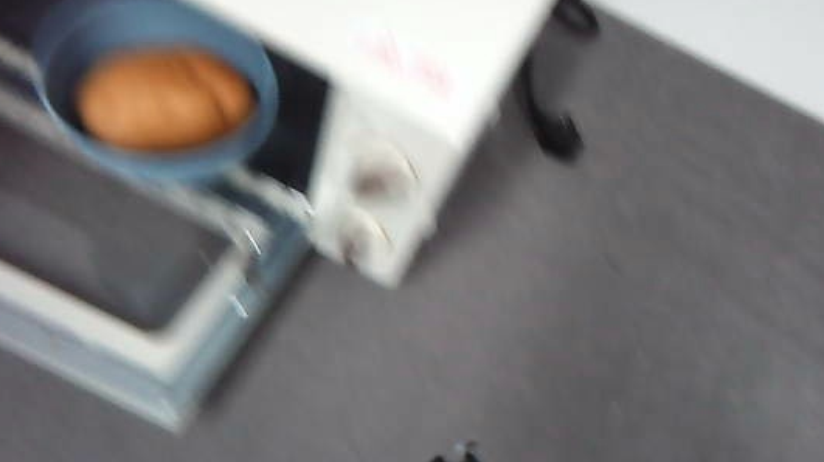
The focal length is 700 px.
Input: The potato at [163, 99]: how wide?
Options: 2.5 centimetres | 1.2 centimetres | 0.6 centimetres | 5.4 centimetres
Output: 5.4 centimetres
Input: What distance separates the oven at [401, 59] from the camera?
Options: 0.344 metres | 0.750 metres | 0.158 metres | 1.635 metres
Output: 0.344 metres
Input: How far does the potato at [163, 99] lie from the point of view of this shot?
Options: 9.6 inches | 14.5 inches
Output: 14.5 inches
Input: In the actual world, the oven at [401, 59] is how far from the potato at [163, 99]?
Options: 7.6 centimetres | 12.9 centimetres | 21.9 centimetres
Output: 12.9 centimetres
